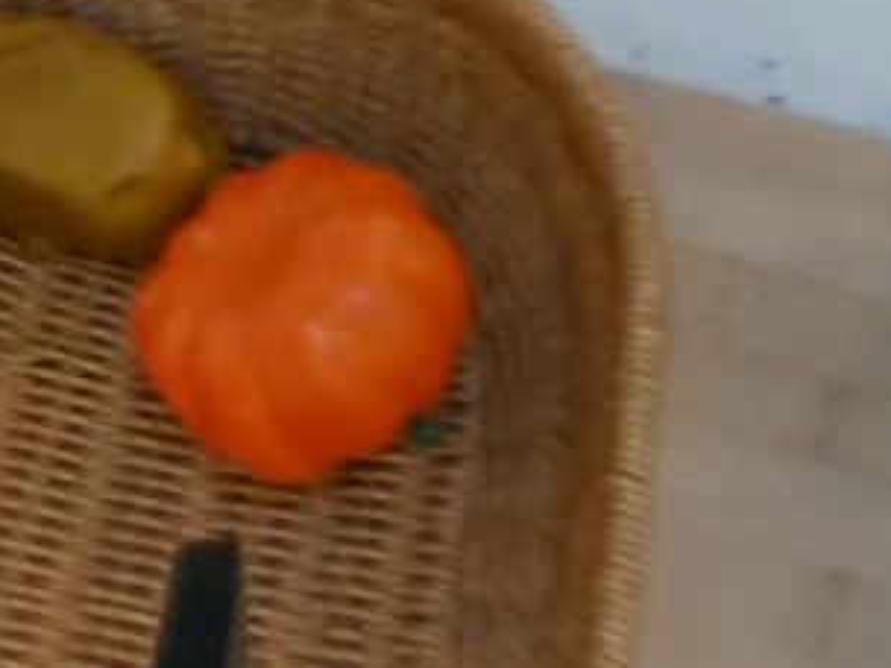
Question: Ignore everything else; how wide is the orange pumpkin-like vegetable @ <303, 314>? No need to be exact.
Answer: 0.08 meters

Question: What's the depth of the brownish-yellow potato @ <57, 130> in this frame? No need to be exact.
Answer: 0.44 meters

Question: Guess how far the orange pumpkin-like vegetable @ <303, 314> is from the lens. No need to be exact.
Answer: 0.40 meters

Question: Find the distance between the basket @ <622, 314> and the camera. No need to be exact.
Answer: 0.38 meters

